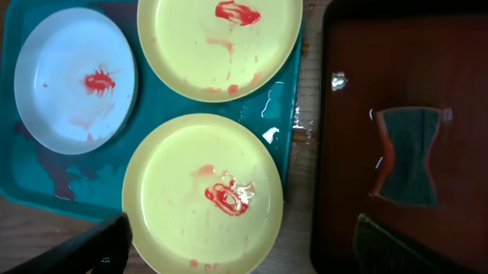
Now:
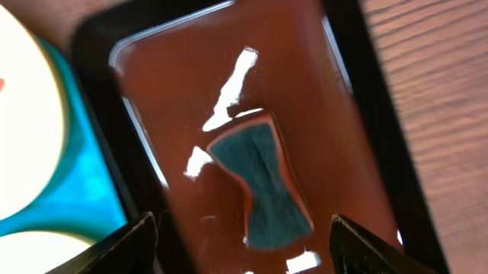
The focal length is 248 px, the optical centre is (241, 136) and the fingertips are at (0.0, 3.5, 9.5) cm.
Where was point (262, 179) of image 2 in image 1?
[418, 148]
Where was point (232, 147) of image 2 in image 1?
[406, 117]
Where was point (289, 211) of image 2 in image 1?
[425, 181]
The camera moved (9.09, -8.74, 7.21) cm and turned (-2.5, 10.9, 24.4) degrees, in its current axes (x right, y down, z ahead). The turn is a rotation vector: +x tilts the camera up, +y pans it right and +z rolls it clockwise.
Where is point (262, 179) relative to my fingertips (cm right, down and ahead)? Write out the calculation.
In image 1: (418, 148)
Lens distortion: small
Corrected for the turn = (418, 148) rotated by (2.5, -10.9, -24.4) degrees = (345, 79)
Disparity in y = 79 - 179 = -100 px
Pixels from centre = 79 - 136 = -57 px
Depth = (focal length * move down - pixels from centre * move ahead) / disparity = (248 * (-8.74) - (-57) * 7.21) / (-100) = (-2167.52 - (-410.97)) / (-100) = -1756.55 / (-100) = 17.6 cm
Right of the camera = (x - centre x) * depth / focal length = (262 - 241) * 17.6 / 248 = 1.5 cm
Down from the camera = (y - centre y) * depth / focal length = (179 - 136) * 17.6 / 248 = 3.1 cm
From the fingertips = (right, down, depth) - fingertips = (1.5, 3.1, 17.6) - (0.0, 3.5, 9.5) = (1.5, -0.4, 8.1) cm
If I closed now, would that point be between the fingertips? no
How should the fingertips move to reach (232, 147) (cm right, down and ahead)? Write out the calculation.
In image 1: (406, 117)
Lens distortion: small
Corrected for the turn = (406, 117) rotated by (2.5, -10.9, -24.4) degrees = (325, 57)
Disparity in x = 325 - 232 = 93 px
Pixels from centre = 325 - 241 = 84 px
Depth = (focal length * move right - pixels from centre * move ahead) / disparity = (248 * 9.09 - 84 * 7.21) / 93 = (2254.32 - 605.64) / 93 = 1648.68 / 93 = 17.7 cm
Right of the camera = (x - centre x) * depth / focal length = (232 - 241) * 17.7 / 248 = -0.6 cm
Down from the camera = (y - centre y) * depth / focal length = (147 - 136) * 17.7 / 248 = 0.8 cm
From the fingertips = (right, down, depth) - fingertips = (-0.6, 0.8, 17.7) - (0.0, 3.5, 9.5) = (-0.6, -2.7, 8.2) cm
If I closed now, would that point be between the fingertips? no
